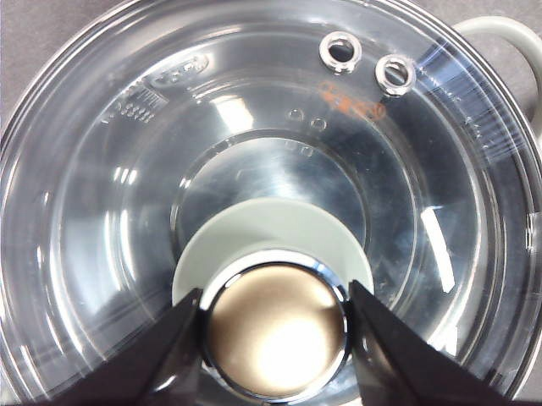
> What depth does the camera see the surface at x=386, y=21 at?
It's about 15.0 cm away.
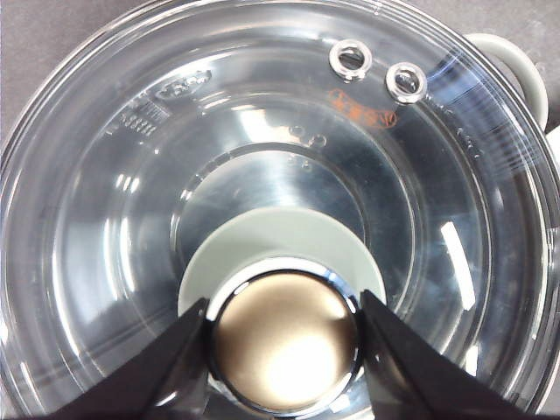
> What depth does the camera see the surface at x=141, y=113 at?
It's about 18.7 cm away.
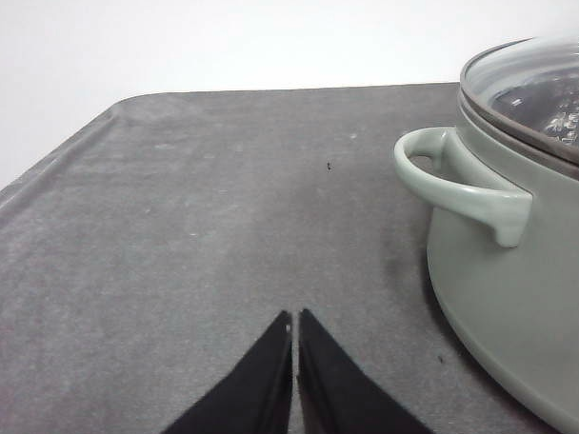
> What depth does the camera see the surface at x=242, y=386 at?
It's about 8.5 cm away.
